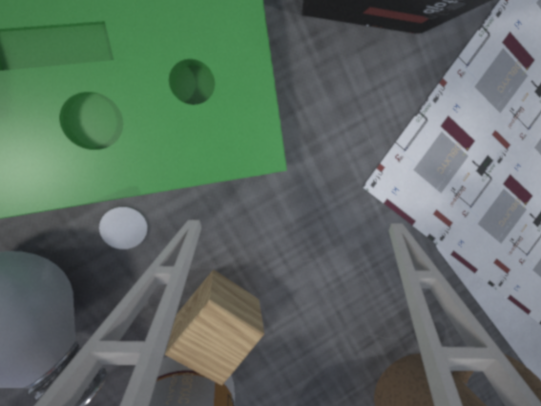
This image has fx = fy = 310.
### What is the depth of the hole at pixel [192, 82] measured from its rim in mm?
18 mm

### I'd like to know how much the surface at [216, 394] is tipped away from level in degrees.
90 deg

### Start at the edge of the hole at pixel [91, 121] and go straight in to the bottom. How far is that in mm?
9 mm

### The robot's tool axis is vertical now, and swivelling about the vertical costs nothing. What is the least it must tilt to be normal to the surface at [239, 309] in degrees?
90 deg

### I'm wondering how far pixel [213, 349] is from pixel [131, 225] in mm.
82 mm

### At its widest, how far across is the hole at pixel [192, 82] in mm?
22 mm

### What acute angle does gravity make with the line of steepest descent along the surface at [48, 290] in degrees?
12 deg

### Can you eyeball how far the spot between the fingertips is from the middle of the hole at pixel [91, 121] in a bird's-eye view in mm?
96 mm

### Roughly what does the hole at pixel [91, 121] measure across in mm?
28 mm

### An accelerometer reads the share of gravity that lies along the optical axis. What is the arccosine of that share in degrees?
16 deg

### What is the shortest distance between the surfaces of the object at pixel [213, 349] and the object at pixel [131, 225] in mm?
44 mm

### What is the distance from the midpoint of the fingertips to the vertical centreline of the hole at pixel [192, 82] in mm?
71 mm

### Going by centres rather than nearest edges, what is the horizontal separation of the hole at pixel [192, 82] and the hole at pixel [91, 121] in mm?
51 mm

